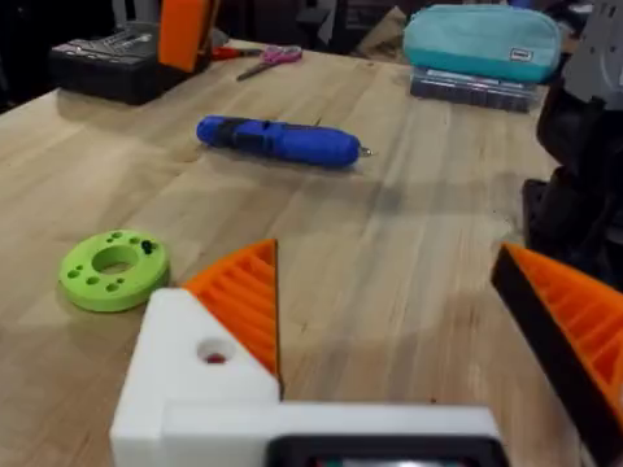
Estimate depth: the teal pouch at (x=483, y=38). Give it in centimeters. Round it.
76 centimeters.
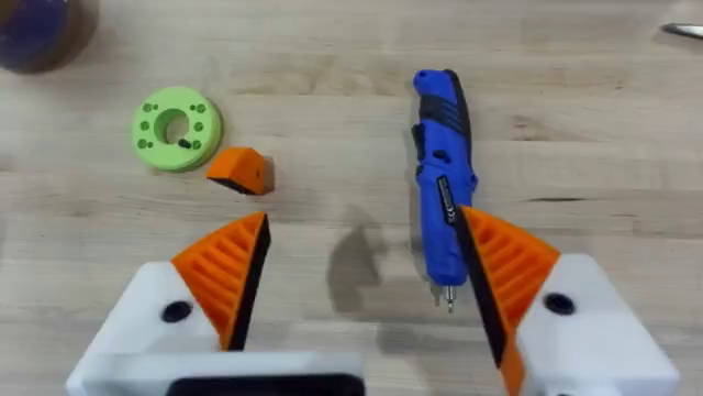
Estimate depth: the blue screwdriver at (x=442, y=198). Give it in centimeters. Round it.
35 centimeters.
